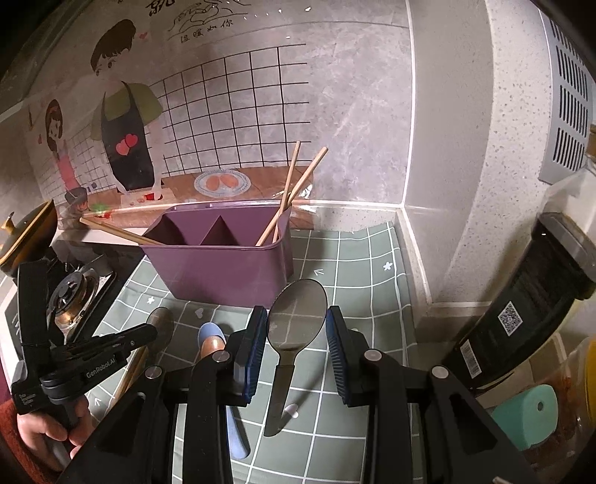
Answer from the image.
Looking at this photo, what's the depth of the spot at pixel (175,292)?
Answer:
295 mm.
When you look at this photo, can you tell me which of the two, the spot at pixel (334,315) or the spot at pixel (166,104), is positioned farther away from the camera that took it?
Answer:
The spot at pixel (166,104).
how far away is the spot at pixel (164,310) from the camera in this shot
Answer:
289 mm.
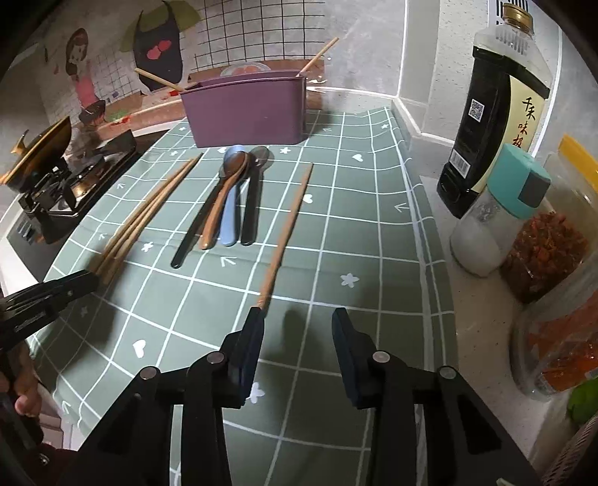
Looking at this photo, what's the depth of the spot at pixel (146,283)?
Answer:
177 mm.
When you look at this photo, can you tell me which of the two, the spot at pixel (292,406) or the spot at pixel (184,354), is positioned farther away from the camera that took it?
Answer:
The spot at pixel (184,354).
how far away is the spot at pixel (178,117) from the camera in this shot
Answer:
451 mm.
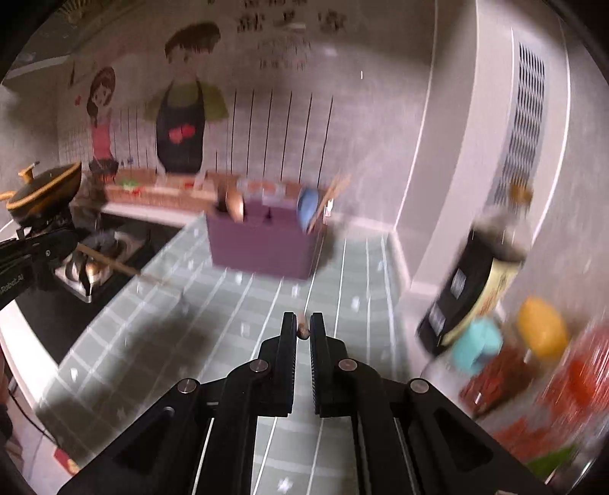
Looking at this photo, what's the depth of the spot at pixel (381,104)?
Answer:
364 mm.
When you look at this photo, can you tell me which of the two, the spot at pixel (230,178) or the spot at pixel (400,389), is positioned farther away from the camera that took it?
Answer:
The spot at pixel (230,178).
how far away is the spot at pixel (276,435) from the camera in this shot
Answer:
194 mm.
